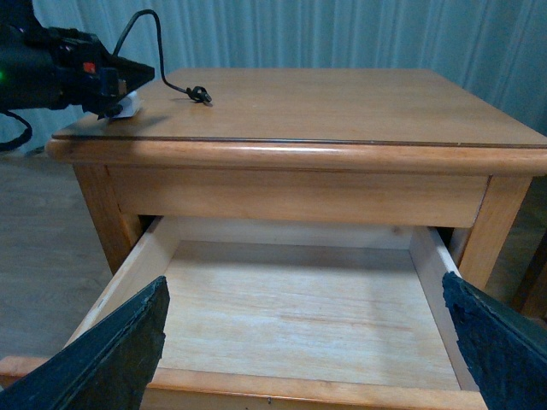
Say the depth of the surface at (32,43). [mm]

257mm

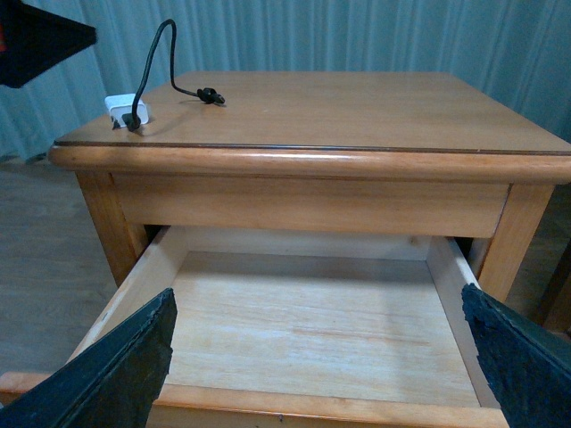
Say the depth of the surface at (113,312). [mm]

310mm

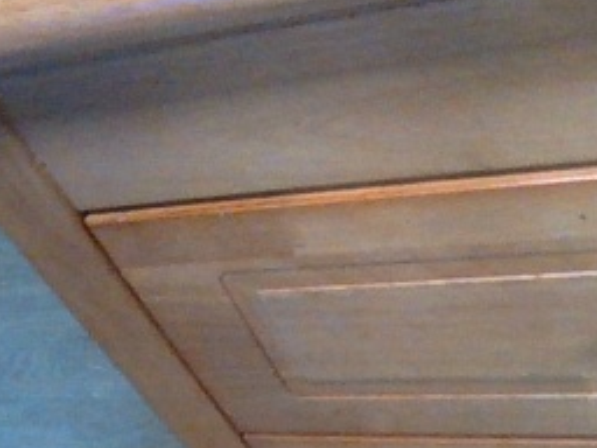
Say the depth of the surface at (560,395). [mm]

350mm

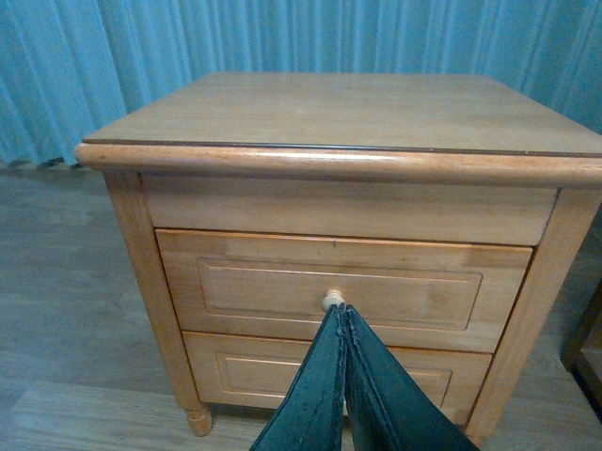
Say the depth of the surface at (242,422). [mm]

630mm

